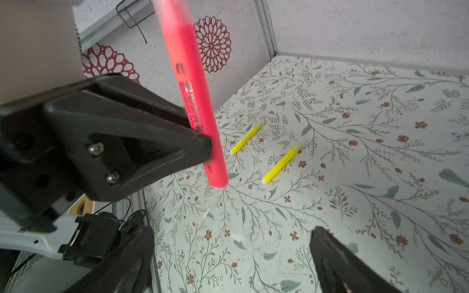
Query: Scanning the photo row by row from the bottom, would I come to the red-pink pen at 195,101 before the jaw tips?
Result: No.
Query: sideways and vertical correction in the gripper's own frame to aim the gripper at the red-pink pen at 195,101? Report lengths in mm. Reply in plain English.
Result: The sideways and vertical offset from the gripper's axis to the red-pink pen at 195,101 is 19 millimeters to the left and 66 millimeters up.
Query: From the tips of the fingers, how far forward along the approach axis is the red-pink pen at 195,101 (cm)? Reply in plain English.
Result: Along where the gripper points, the separation between its tips and the red-pink pen at 195,101 is 2.6 centimeters.
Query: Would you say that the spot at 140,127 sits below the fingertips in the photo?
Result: No.
